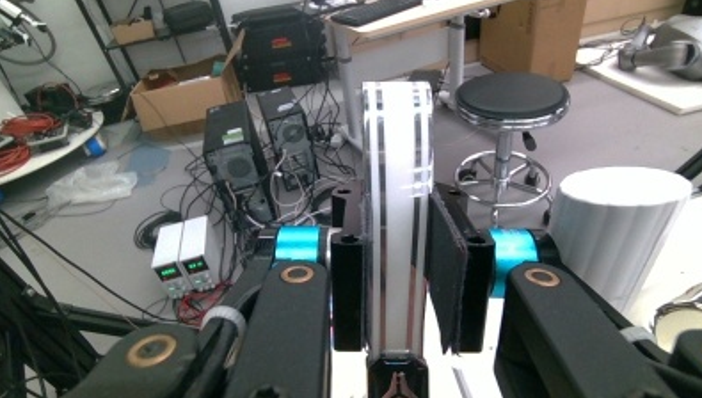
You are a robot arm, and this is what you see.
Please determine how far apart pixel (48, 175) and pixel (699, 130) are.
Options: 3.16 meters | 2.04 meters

3.16 meters

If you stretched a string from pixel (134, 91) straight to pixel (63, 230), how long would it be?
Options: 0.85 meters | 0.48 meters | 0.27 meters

0.85 meters

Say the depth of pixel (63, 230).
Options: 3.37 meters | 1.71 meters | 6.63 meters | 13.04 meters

1.71 meters

